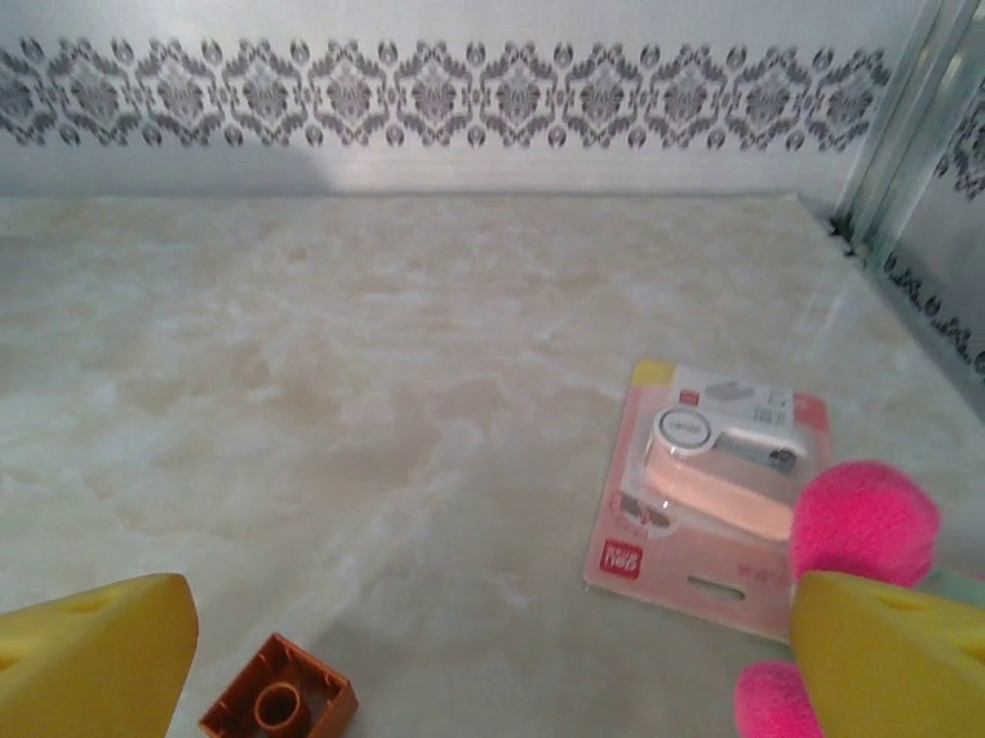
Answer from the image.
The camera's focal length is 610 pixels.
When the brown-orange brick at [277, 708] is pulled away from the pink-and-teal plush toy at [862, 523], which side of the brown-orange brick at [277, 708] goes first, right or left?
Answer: left
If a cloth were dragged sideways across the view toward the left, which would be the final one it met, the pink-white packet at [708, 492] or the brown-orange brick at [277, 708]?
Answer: the brown-orange brick
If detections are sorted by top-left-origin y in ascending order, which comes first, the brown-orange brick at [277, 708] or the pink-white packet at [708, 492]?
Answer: the pink-white packet
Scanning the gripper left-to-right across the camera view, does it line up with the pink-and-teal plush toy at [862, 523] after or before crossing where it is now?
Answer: after
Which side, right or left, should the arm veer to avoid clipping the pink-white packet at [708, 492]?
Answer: left
